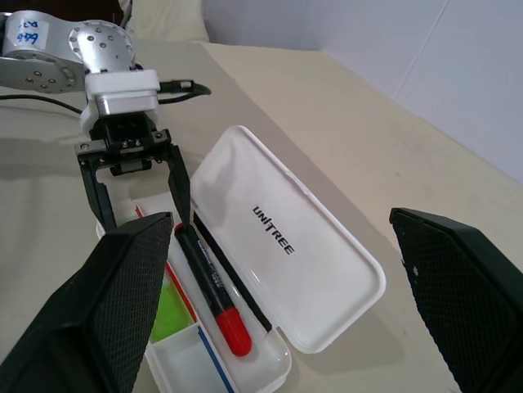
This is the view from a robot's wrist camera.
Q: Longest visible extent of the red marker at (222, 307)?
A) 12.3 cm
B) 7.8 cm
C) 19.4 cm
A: A
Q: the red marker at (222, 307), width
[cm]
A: 1.8 cm.
